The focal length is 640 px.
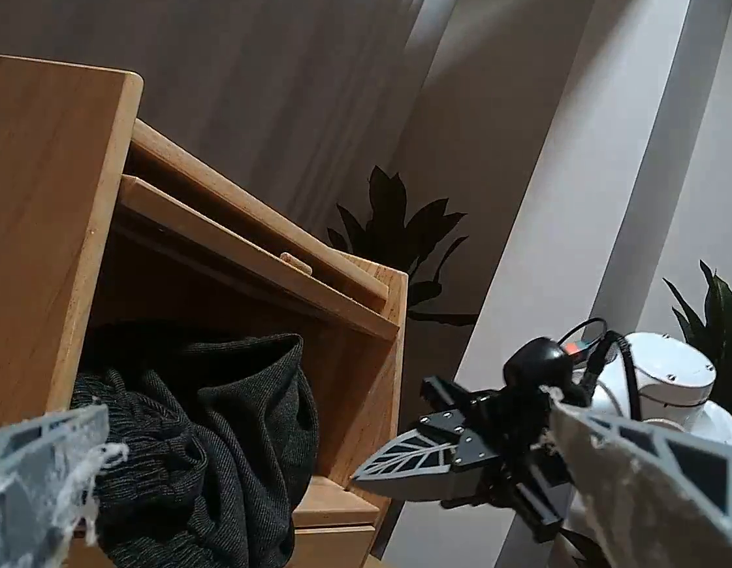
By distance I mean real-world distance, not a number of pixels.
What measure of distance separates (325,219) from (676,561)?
5.959ft

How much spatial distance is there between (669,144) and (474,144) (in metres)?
0.79

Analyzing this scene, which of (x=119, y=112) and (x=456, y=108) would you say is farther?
(x=456, y=108)

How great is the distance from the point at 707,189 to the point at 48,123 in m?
1.80

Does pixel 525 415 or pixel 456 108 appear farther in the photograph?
pixel 456 108

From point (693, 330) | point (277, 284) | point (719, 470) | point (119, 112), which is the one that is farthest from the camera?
point (693, 330)

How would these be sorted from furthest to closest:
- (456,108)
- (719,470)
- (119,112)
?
1. (456,108)
2. (119,112)
3. (719,470)

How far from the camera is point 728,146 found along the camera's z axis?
174.2cm

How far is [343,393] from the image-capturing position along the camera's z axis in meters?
0.66

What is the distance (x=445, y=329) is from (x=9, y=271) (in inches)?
64.93

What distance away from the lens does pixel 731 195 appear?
171.0 centimetres

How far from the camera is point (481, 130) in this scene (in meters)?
2.15

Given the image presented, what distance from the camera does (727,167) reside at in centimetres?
173.2

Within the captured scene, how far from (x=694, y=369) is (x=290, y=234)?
0.34m

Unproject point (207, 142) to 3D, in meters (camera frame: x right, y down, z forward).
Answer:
(-0.367, -0.325, 1.440)

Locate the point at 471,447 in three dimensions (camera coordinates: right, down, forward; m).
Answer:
(0.069, 0.106, 0.415)

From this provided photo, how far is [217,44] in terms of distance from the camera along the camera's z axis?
4.523ft

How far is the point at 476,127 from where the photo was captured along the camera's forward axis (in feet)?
7.08

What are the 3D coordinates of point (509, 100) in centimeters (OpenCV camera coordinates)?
(49.7, -62.5, 214.5)

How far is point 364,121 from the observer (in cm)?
191.5

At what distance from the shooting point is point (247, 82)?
1503 mm

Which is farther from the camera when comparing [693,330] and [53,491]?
[693,330]

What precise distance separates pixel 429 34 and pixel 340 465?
186.3cm
